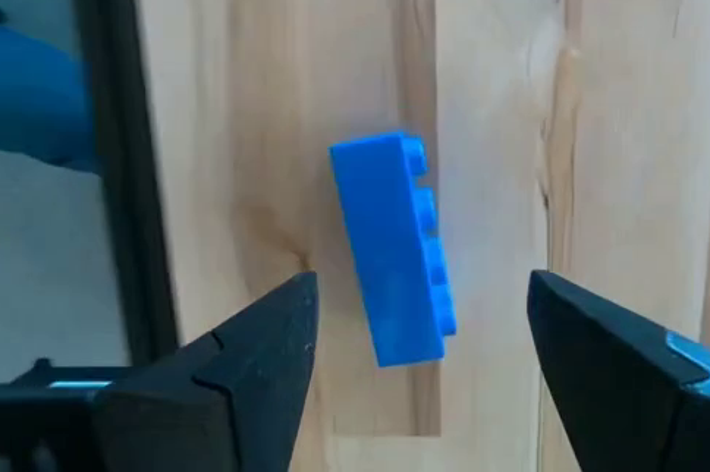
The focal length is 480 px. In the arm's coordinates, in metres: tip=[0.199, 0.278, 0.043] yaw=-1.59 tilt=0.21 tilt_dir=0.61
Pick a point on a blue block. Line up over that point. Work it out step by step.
Blue block: pixel (396, 248)
Going straight down, the gripper lands at: (433, 263)
Error right in the picture ≈ -0.010 m
Error up in the picture ≈ 0.004 m
Picture right, in the arm's axes = (cos(yaw), sin(yaw)) = (cos(-1.59), sin(-1.59)) = (-0.019, -1.000)
Picture up, in the arm's axes = (-sin(yaw), cos(yaw)) = (1.000, -0.019)
Move = error right · picture right + error up · picture up = -0.010 · (-0.019, -1.000) + 0.004 · (1.000, -0.019) = (0.004, 0.010) m
New position = tip + move = (0.199, 0.278) + (0.004, 0.010) = (0.203, 0.288) m
Length of the move = √(0.004² + 0.010²) = 0.011 m
Lined up already (within 0.02 m)? 0.011 < 0.02, so yes
